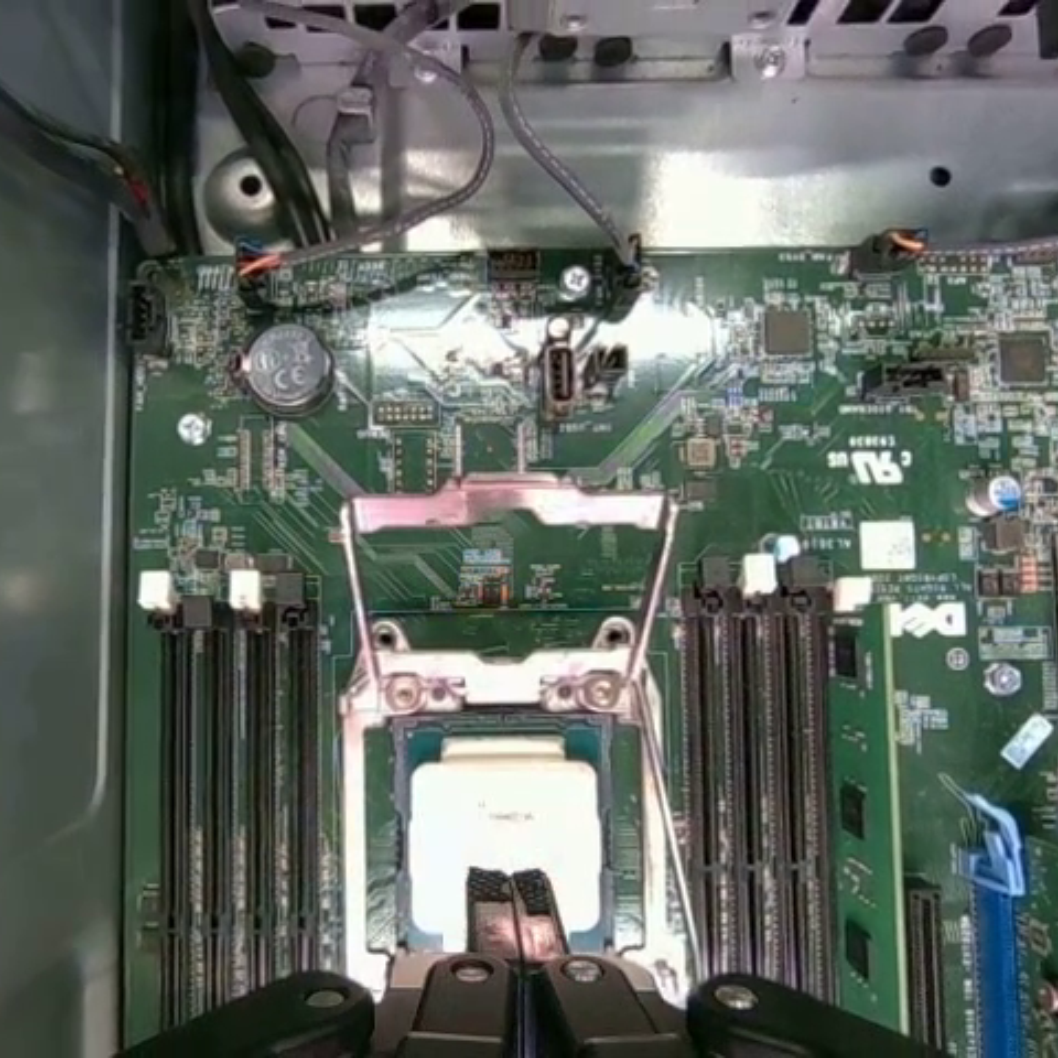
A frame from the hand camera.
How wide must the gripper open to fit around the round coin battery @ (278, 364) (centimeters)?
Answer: Maybe 2.3 centimeters.
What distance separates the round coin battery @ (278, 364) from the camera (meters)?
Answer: Estimated at 0.209 meters.
